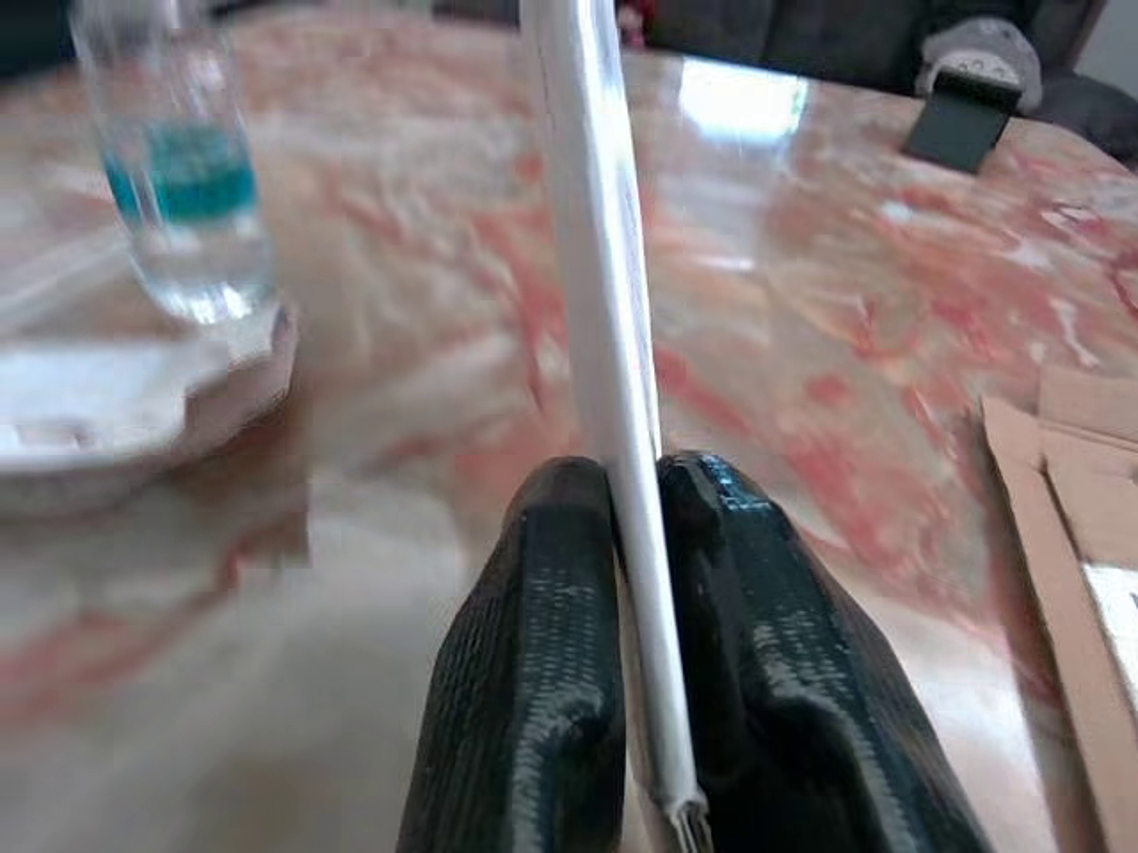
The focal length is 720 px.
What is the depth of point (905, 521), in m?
0.253
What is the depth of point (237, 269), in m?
0.294
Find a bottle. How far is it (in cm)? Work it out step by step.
Position in the image: (160, 71)
Edges: (105, 172), (245, 139)
Size in pixels = sqrt((245 - 105)^2 + (172 - 139)^2) = 144 px
Actual size ≈ 5.0 cm
Depth = focal length * actual size / size in pixels = 720 * 5.0 / 144 = 25.0 cm
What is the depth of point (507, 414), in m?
0.274
